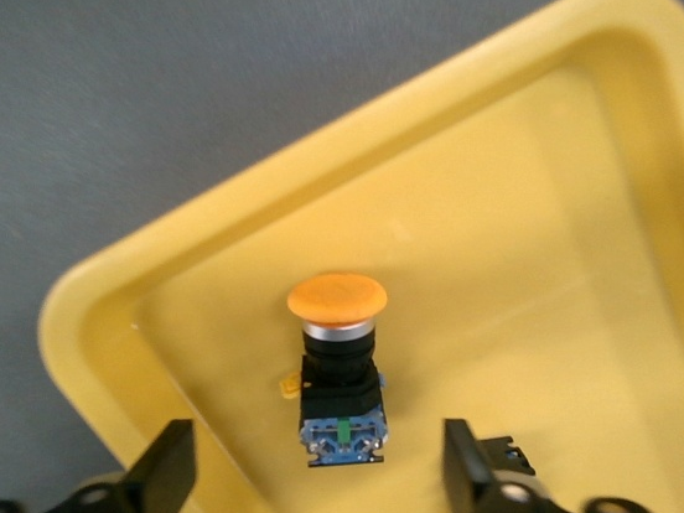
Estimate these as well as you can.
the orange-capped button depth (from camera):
18 centimetres
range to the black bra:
not visible
